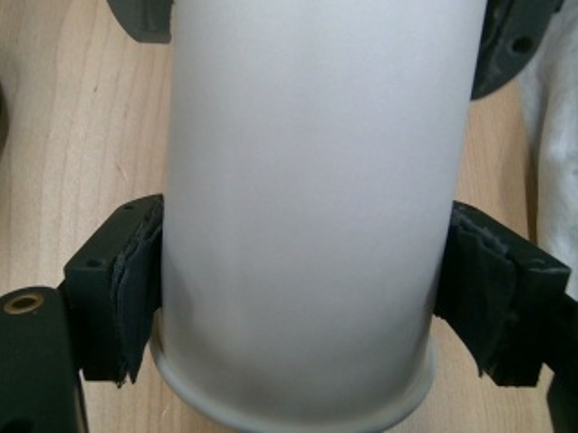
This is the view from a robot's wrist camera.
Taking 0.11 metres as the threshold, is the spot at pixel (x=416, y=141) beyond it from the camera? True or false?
false
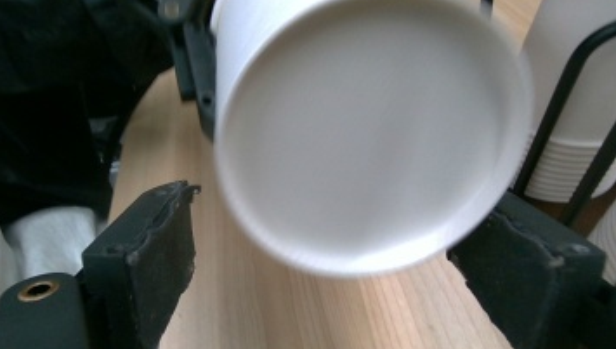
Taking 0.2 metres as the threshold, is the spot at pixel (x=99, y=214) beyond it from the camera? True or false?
true
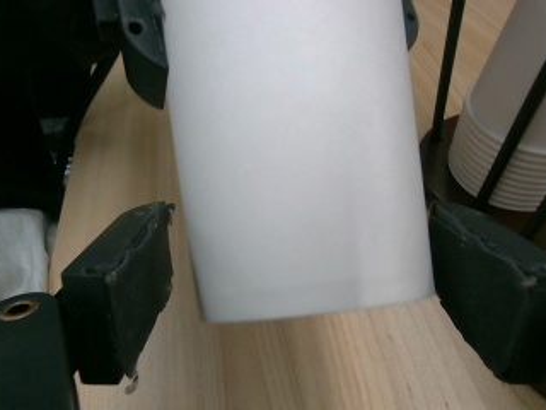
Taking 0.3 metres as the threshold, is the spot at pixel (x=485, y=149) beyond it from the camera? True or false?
false
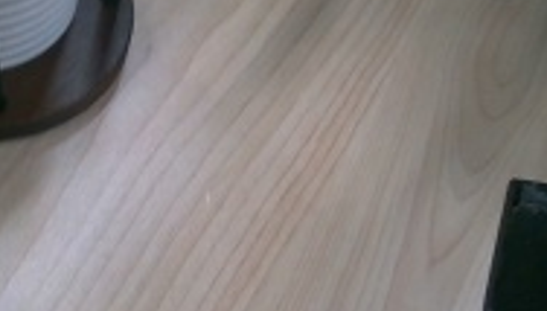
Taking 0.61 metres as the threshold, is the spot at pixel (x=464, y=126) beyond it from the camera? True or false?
false
